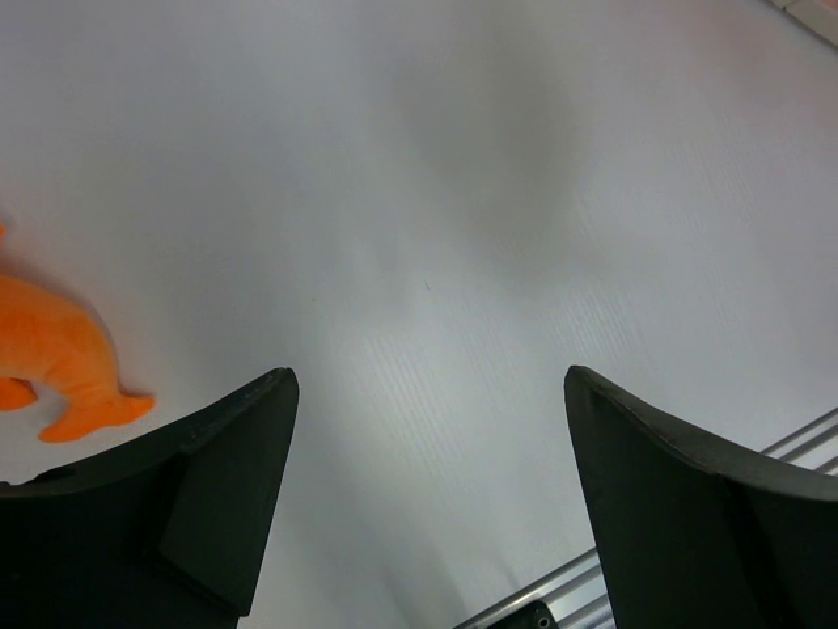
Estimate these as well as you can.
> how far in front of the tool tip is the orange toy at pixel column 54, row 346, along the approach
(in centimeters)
10.4 centimeters
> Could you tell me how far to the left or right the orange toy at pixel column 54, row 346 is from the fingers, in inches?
left: 9.2 inches
